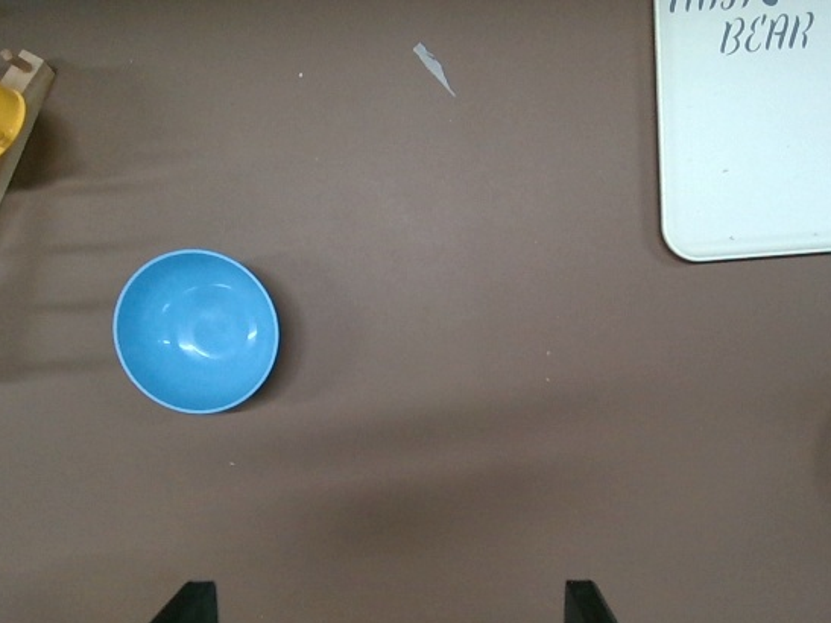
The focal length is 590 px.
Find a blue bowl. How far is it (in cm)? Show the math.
Pixel: (198, 333)
Edges: (114, 331), (277, 331)
Apparent size = 277 - 114 = 163 px
Physical size ~ 12.9 cm
Depth = focal length * physical size / apparent size = 590 * 12.9 / 163 = 46.7 cm
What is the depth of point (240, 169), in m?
0.515
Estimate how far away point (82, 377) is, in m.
0.532
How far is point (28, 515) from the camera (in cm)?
54.6
